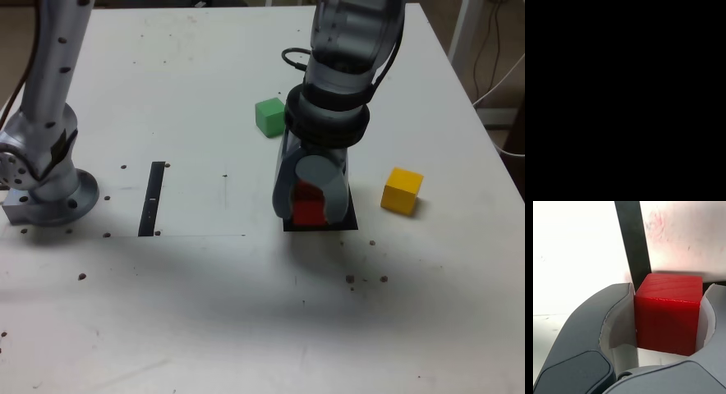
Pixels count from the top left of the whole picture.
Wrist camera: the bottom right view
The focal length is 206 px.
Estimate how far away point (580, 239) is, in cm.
16.7
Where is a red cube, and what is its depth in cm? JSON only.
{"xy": [667, 313], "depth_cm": 12.0}
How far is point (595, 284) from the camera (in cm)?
18.8
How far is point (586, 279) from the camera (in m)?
0.186
